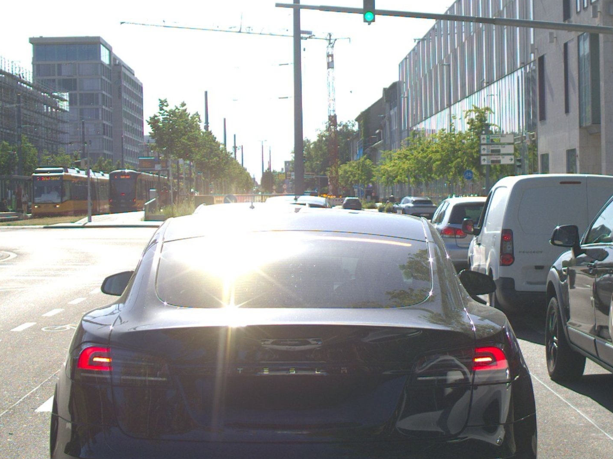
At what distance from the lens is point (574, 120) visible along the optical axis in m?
77.5

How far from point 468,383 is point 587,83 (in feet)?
231

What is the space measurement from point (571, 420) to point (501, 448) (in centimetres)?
480

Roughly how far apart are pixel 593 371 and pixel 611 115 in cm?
6041

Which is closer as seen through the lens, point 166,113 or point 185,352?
point 185,352

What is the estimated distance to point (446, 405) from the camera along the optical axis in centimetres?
533

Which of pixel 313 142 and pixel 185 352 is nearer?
pixel 185 352

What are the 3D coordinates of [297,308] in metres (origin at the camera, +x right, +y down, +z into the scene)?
(-0.05, 0.44, 8.26)

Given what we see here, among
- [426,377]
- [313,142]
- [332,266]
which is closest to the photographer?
[426,377]

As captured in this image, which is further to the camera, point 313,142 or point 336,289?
point 313,142

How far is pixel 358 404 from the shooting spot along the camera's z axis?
17.7 feet

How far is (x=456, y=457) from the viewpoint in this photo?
5.30 metres

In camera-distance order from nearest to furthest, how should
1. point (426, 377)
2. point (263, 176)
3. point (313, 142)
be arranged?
point (426, 377), point (263, 176), point (313, 142)

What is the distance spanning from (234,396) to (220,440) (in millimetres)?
182

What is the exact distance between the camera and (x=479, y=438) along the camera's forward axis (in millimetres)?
5290

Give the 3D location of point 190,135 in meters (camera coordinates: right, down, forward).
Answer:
(-5.85, -4.70, 74.34)

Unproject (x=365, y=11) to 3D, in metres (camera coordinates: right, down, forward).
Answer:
(1.31, -4.84, 32.94)

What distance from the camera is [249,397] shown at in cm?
545

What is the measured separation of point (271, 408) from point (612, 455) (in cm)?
388

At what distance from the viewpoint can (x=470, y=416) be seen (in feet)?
17.1

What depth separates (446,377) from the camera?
533cm

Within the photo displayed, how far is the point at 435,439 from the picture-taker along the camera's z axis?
533cm

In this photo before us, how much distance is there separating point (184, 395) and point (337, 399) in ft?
1.82
